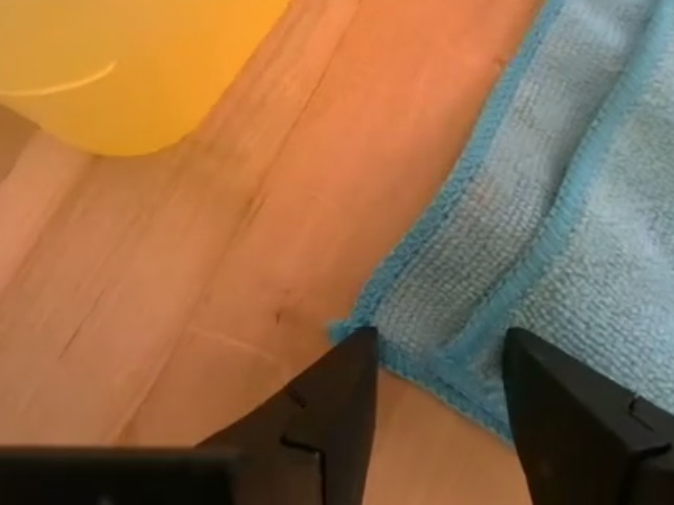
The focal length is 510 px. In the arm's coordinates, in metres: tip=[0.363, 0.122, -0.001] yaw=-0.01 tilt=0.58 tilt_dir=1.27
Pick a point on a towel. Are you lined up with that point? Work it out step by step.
Towel: at (652, 224)
Going straight down, the gripper lands at: (438, 354)
Gap right in the image ~ 0.058 m
Gap up in the image ~ 0.033 m
Image right, in the arm's axes = (cos(yaw), sin(yaw)) = (cos(-0.01), sin(-0.01)) = (1.000, -0.010)
Image up, in the arm's axes = (-sin(yaw), cos(yaw)) = (0.010, 1.000)
Move = gap right * image right + gap up * image up = 0.058 * (1.000, -0.010) + 0.033 * (0.010, 1.000) = (0.058, 0.032) m
Goal = tip + move = (0.363, 0.122) + (0.058, 0.032) = (0.421, 0.154) m
Distance to move = sqrt(0.058**2 + 0.032**2) = 0.066 m
Lined up (within 0.02 m)? 0.066 >= 0.02, so no
